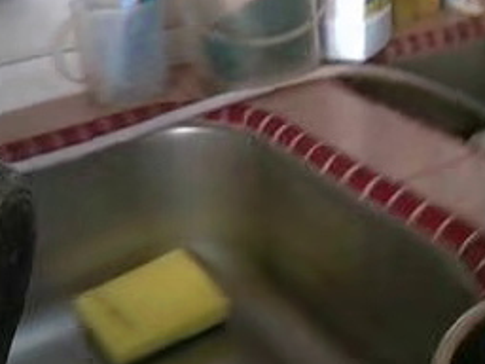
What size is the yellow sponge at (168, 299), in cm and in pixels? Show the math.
True size ≈ 9.5 cm
Endpoints: (92, 336), (210, 280)
Size in the image = √((210 - 92)² + (336 - 280)²) = 131 px
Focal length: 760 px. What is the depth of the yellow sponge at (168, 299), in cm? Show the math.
Depth = focal length × true size / size in the image = 760 × 9.5 / 131 = 55.1 cm
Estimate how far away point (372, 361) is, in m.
0.479
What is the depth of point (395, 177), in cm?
44.6
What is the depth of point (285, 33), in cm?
54.6
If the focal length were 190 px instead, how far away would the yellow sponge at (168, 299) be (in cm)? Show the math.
Depth = focal length × true size / size in the image = 190 × 9.5 / 131 = 13.8 cm
